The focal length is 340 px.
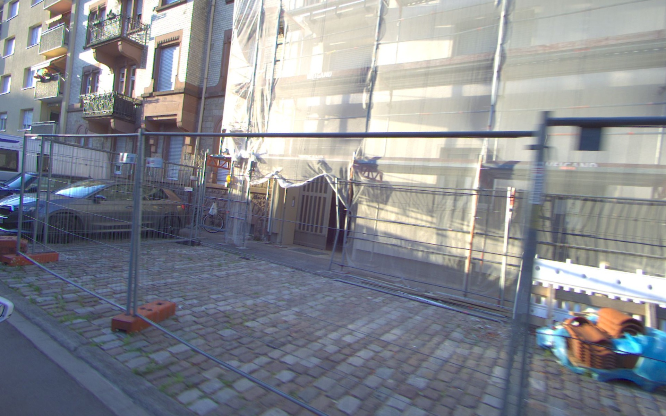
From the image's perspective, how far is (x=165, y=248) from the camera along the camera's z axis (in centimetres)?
812

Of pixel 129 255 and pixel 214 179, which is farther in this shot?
pixel 214 179

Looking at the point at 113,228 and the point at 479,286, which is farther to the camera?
the point at 113,228

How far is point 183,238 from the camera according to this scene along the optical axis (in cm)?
880

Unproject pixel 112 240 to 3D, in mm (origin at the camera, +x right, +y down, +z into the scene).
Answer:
(-5363, 537, 8258)

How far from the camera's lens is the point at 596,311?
425 centimetres

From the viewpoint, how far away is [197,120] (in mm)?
13442

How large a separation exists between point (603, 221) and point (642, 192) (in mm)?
818

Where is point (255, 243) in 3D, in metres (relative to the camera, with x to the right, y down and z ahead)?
(-2.41, 0.76, 10.43)

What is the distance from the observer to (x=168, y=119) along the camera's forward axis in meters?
13.7

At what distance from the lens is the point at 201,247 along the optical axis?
8.66 m

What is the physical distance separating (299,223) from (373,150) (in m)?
3.69

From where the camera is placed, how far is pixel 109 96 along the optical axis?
15306 mm

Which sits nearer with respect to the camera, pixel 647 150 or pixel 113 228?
pixel 647 150

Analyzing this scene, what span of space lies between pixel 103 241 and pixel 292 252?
14.8ft

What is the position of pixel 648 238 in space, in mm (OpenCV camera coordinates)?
(5595, 363, 6106)

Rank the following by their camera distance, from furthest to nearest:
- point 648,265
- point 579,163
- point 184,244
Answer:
point 184,244, point 579,163, point 648,265

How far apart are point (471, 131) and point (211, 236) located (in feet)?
33.0

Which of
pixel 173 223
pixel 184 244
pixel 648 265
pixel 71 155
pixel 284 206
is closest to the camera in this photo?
pixel 648 265

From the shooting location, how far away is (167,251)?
7686 millimetres

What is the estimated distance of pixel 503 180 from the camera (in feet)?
24.4

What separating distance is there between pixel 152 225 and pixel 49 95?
19.5 metres

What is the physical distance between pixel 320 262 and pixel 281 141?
4.30 meters
